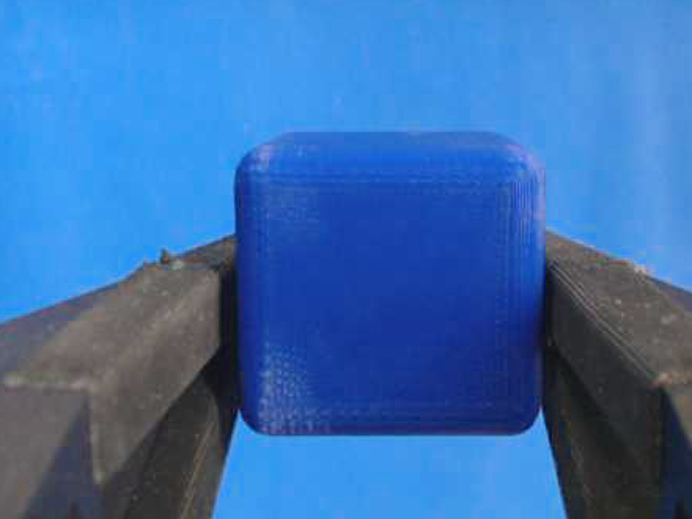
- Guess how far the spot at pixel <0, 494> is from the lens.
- 9.0 centimeters
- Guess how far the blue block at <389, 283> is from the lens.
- 13.3 centimeters
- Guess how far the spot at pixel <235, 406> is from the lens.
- 15.4 centimeters
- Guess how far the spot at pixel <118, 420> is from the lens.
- 10.6 centimeters
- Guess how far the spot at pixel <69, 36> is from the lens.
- 35.1 centimeters
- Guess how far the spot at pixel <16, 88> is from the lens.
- 35.2 centimeters
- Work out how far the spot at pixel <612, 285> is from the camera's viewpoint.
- 12.5 centimeters
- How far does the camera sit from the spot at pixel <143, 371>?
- 11.5 centimeters
